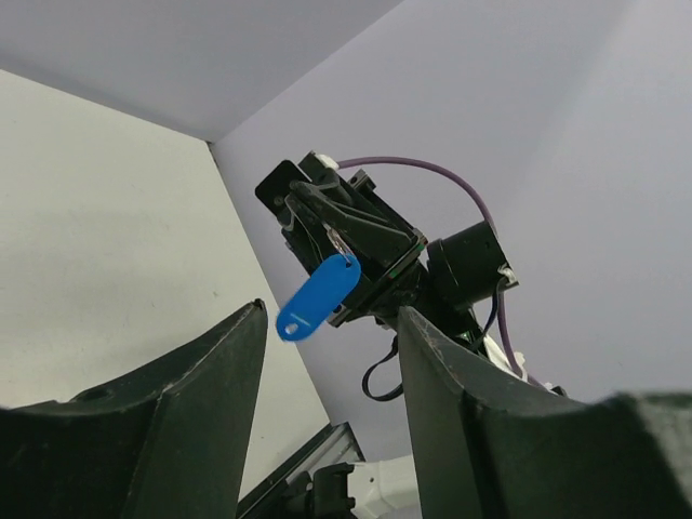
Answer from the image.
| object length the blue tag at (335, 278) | 4.4 cm. |
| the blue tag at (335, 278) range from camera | 17.2 cm. |
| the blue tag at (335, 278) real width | 1.6 cm. |
